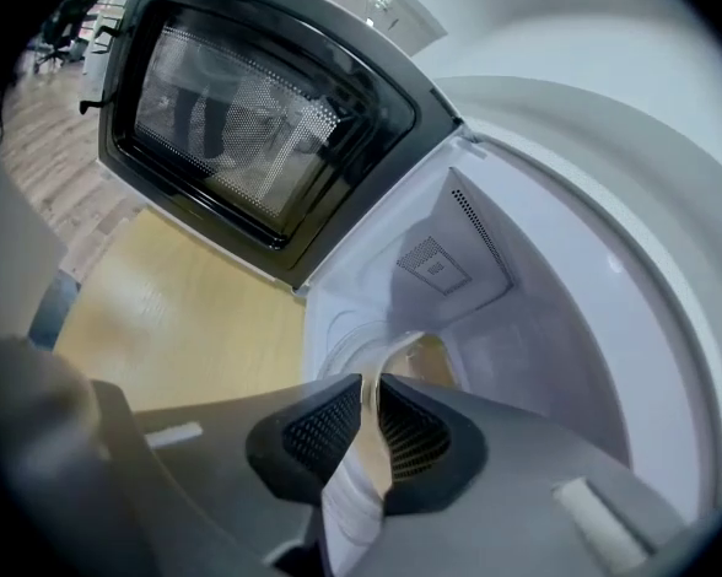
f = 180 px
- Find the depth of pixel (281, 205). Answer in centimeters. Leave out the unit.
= 16.4
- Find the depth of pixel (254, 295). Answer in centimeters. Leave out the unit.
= 20.2
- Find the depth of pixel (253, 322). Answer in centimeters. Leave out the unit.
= 18.6
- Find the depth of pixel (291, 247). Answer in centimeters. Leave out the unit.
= 18.4
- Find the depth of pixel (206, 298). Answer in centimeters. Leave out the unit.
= 16.4
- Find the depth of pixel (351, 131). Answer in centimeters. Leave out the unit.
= 11.0
